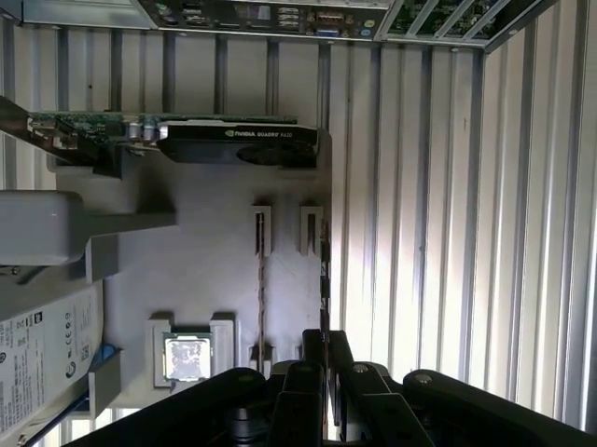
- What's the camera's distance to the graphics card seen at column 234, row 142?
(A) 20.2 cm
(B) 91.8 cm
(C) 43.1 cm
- (A)
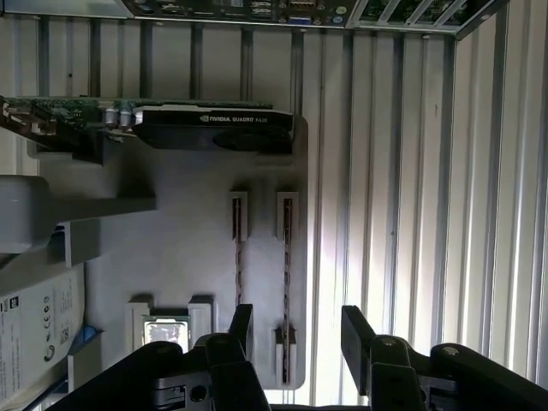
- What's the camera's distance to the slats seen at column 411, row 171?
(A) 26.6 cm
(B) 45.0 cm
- (A)
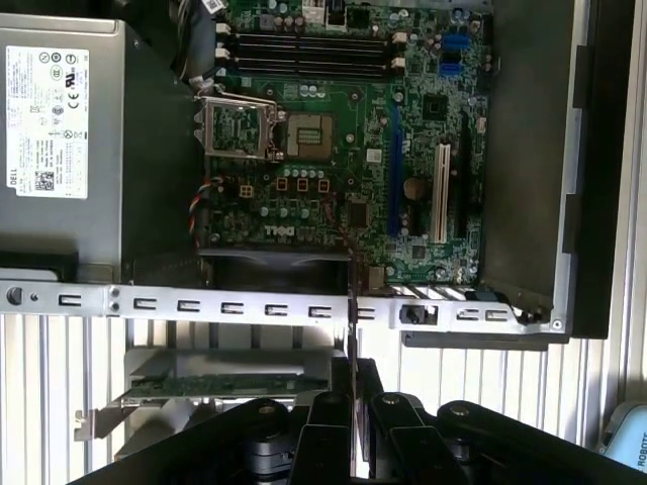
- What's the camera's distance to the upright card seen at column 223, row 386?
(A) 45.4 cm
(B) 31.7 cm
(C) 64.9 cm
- (B)
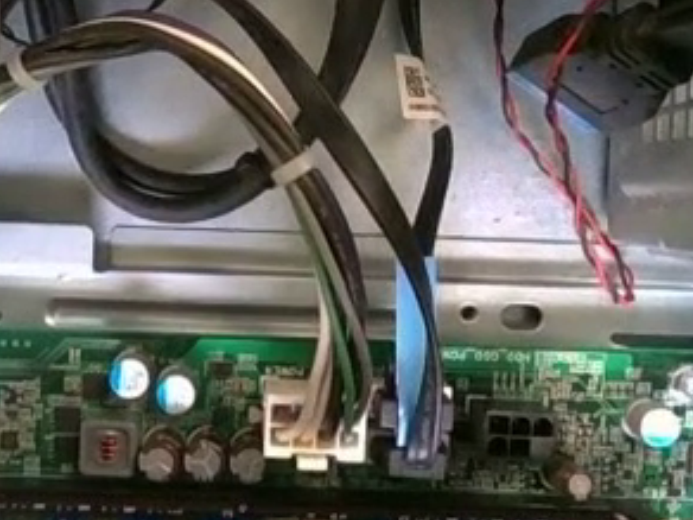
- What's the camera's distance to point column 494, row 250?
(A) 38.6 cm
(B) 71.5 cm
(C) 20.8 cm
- (C)
